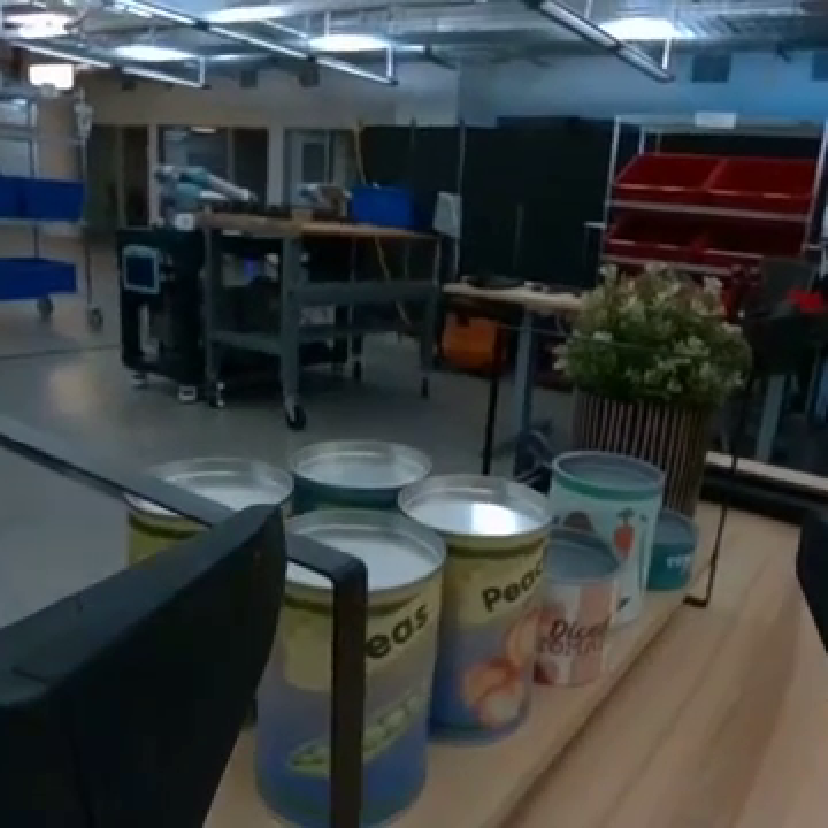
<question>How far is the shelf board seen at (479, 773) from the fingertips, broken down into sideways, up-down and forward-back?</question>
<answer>Left 1.6 cm, then down 18.6 cm, then forward 14.2 cm.</answer>
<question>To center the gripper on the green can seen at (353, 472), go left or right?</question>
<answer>Left.</answer>
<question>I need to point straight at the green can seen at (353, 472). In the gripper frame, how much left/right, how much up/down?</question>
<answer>Left 7.7 cm, then down 8.7 cm.</answer>
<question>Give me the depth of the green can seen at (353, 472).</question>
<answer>35.0 cm.</answer>
